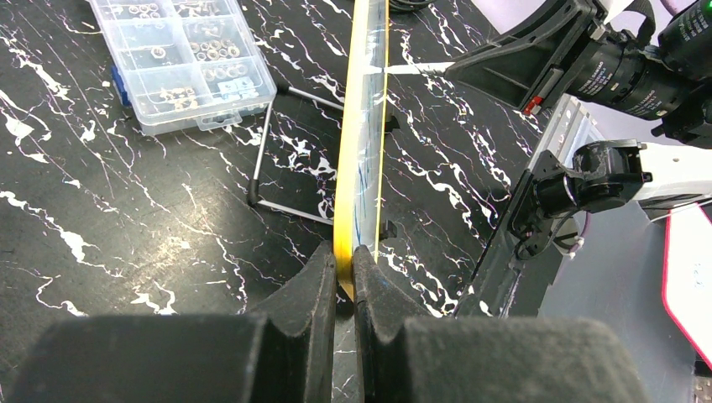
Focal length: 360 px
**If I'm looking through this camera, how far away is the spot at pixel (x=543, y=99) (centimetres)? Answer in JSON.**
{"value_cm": 33.9}

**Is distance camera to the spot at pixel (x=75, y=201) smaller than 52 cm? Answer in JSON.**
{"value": true}

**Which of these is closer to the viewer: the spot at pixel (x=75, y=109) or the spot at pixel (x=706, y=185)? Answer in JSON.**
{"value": "spot at pixel (x=75, y=109)"}

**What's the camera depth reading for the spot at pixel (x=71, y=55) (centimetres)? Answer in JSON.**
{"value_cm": 33.5}

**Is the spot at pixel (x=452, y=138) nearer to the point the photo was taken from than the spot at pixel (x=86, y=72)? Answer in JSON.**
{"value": false}

